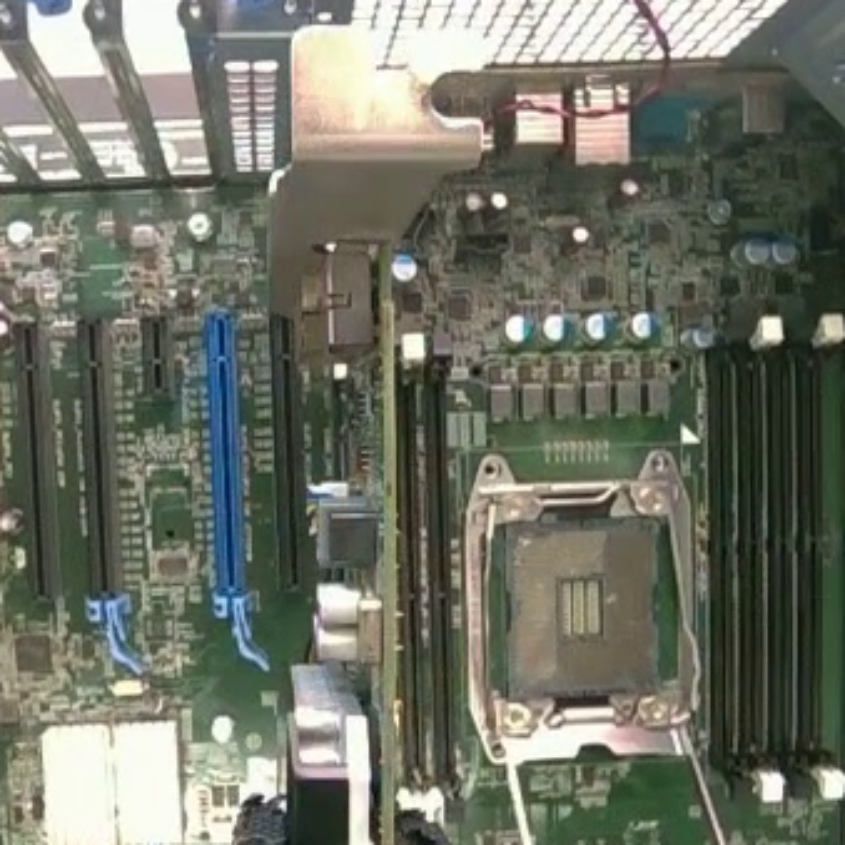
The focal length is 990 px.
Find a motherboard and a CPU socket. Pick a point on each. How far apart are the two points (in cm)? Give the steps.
Motherboard: pixel (138, 492), depth ≈ 32.3 cm
CPU socket: pixel (577, 567), depth ≈ 32.6 cm
Difference across the image ≈ 14.7 cm
Depth difference = 32.6 − 32.3 = 0.3 cm
Distance = √(difference across the image² + depth difference²) = √(14.7² + 0.3²) = 14.7 cm
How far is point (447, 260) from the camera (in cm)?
32.0
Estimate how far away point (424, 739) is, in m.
0.328
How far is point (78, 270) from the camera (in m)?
0.319
